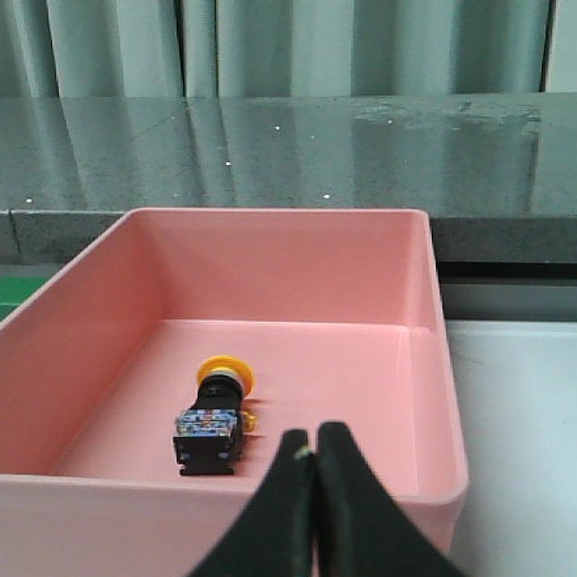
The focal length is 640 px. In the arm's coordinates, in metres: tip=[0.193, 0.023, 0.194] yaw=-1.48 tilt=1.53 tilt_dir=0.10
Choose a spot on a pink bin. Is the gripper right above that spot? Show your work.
Pink bin: pixel (49, 510)
Where the gripper would land: below the image
Error right in the image ≈ -0.108 m
Error up in the image ≈ 0.095 m
Image right, in the arm's axes = (cos(yaw), sin(yaw)) = (cos(-1.48), sin(-1.48)) = (0.091, -0.996)
Image up, in the arm's axes = (-sin(yaw), cos(yaw)) = (0.996, 0.091)
Move = error right · image right + error up · image up = -0.108 · (0.091, -0.996) + 0.095 · (0.996, 0.091) = (0.085, 0.116) m
New position = tip + move = (0.193, 0.023) + (0.085, 0.116) = (0.278, 0.139) m
Distance to move = √(0.085² + 0.116²) = 0.144 m
Lined up (within 0.02 m)? 0.144 ≥ 0.02, so no
